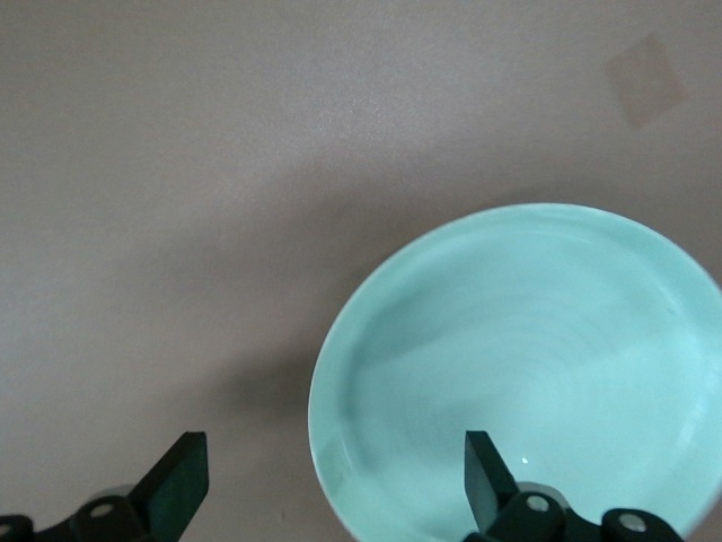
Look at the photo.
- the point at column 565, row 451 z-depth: 20.3 centimetres
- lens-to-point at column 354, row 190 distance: 18.2 centimetres
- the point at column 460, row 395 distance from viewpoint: 19.8 centimetres
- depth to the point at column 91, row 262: 19.1 centimetres
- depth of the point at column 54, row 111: 17.6 centimetres
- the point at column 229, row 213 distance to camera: 18.5 centimetres
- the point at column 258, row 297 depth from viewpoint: 19.4 centimetres
